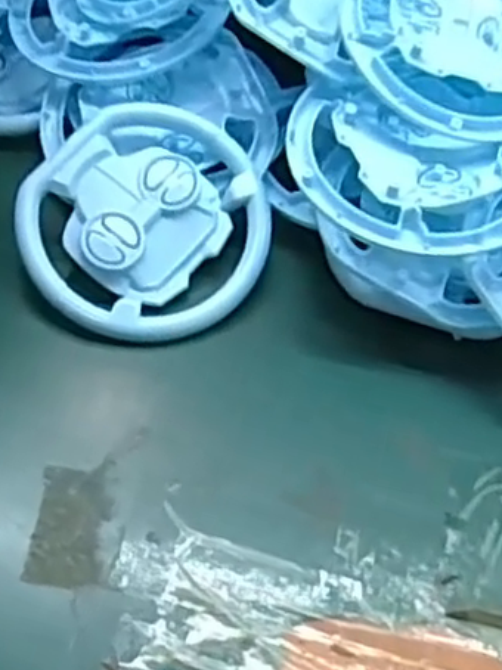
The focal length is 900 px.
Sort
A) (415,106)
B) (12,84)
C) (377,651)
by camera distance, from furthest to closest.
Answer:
(12,84) > (415,106) > (377,651)

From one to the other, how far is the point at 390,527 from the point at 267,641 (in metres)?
0.063

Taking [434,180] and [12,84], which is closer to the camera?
[434,180]

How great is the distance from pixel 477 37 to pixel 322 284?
11.9 cm

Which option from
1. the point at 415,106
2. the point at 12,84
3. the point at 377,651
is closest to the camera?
the point at 377,651

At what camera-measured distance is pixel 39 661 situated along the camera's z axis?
28.0 centimetres

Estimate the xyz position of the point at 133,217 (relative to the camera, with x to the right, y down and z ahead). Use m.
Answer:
(-0.049, -0.048, 0.368)

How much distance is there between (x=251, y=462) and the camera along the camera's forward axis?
0.336 m

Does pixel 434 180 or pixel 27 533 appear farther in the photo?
pixel 434 180

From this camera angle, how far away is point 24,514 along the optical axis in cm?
31.1

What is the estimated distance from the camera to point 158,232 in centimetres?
37.2

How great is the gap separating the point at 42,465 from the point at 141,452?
0.120 ft

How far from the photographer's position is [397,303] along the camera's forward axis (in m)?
0.368

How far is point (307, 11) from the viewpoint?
1.259ft

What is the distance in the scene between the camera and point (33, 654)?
0.282 meters

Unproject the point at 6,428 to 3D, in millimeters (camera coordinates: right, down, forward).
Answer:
(-93, 36, 334)

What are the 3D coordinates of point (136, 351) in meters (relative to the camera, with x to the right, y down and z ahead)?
(-0.047, 0.007, 0.363)

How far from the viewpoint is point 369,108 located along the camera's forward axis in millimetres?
371

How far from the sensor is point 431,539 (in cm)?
32.6

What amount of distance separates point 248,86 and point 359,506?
19.9 cm

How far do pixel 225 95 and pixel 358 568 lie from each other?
219mm

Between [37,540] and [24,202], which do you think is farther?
[24,202]

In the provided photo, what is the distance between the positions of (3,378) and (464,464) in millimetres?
182
